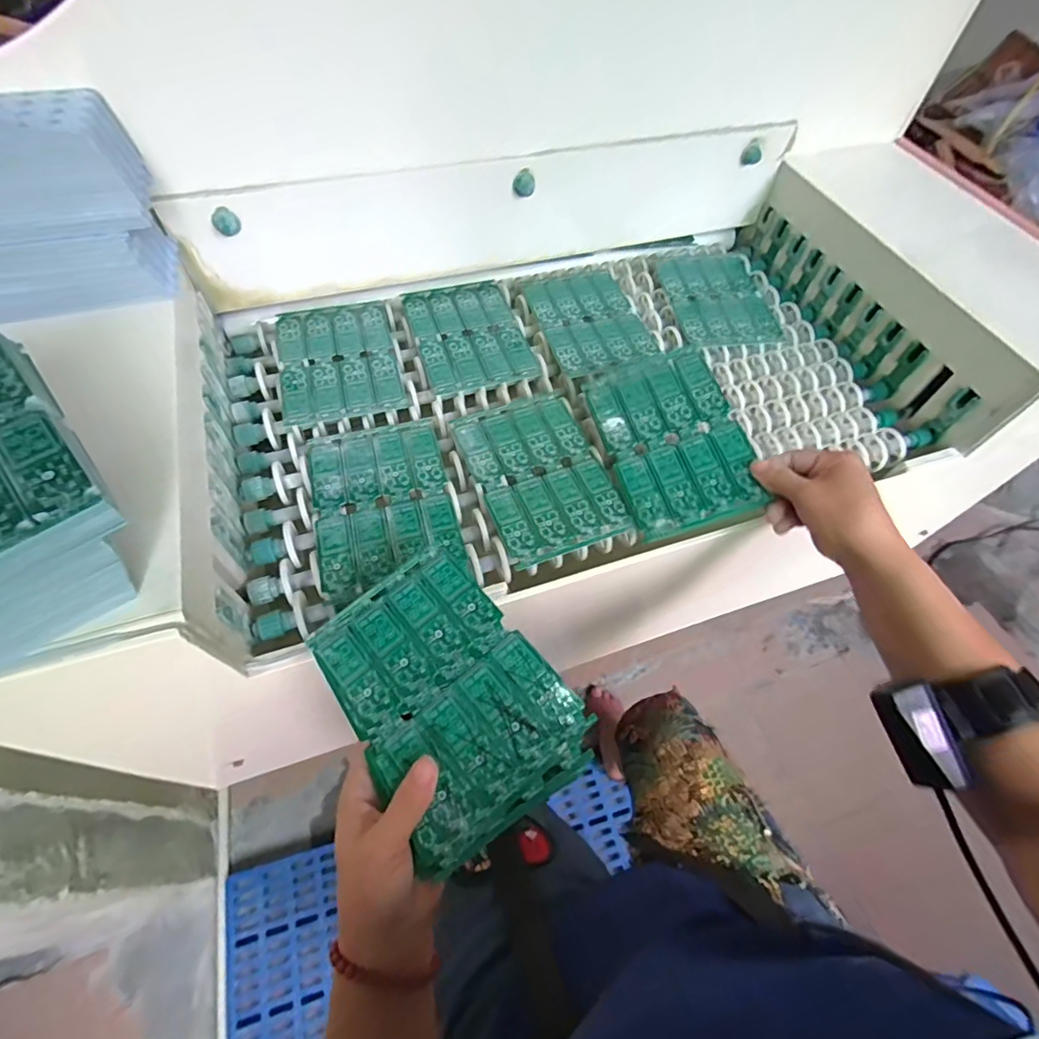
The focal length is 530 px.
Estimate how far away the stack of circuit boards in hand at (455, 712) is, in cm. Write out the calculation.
Edge pixels: (345, 607), (517, 821)
True size ≈ 18.8 cm
Size in the image = √((517 − 345)² + (821 − 607)²) = 275 px
Depth = focal length × true size / size in the image = 530 × 18.8 / 275 = 36.2 cm
